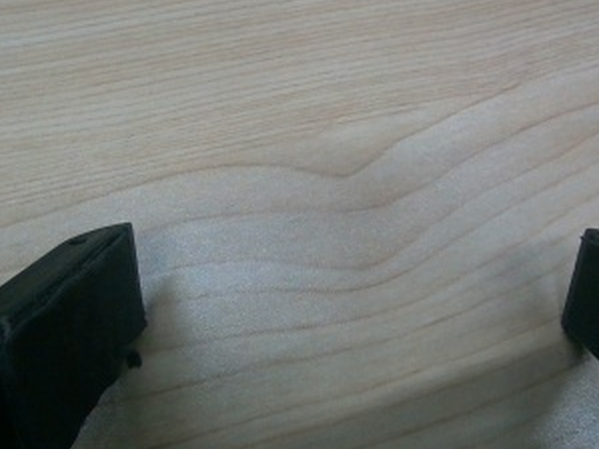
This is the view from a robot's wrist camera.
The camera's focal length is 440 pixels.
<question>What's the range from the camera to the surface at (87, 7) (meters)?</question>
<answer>0.143 m</answer>
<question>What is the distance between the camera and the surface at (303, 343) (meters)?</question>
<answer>0.098 m</answer>
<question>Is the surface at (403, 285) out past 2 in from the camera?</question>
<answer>yes</answer>
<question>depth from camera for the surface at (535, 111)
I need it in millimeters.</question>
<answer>121 mm</answer>
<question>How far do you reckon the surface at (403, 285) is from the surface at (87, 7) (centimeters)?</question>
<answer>13.3 cm</answer>
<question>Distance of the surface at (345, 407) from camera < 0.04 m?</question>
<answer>no</answer>
